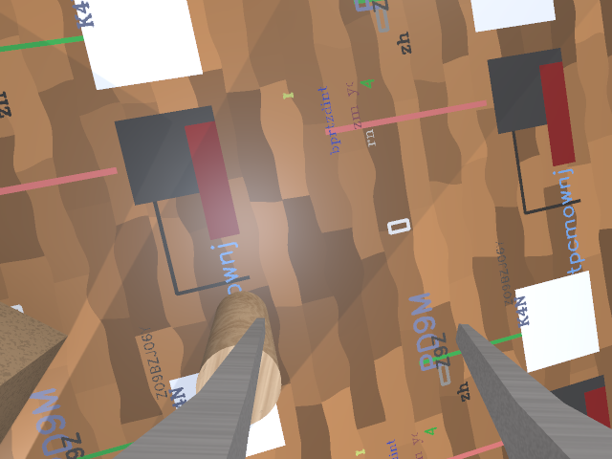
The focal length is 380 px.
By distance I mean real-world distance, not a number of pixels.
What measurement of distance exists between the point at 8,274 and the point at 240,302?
12.2 centimetres

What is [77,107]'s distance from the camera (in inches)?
7.70

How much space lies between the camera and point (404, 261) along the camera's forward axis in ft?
0.75

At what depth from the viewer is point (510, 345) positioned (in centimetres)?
24.5

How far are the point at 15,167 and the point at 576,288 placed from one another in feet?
1.11

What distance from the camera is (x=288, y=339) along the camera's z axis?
22.1 centimetres

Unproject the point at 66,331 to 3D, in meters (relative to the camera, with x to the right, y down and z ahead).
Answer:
(-0.128, 0.054, 0.202)

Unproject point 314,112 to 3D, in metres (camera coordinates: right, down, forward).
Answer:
(0.005, -0.067, 0.215)

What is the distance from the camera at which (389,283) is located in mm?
229

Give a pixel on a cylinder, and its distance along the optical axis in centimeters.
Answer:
(227,336), 14.4 centimeters

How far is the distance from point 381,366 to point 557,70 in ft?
0.71

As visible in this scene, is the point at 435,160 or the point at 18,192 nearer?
the point at 18,192

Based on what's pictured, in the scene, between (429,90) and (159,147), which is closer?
(159,147)

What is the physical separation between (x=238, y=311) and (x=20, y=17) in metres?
0.18

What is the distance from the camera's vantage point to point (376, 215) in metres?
0.23

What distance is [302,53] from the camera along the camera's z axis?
21.2 centimetres

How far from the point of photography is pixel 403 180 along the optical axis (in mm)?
226
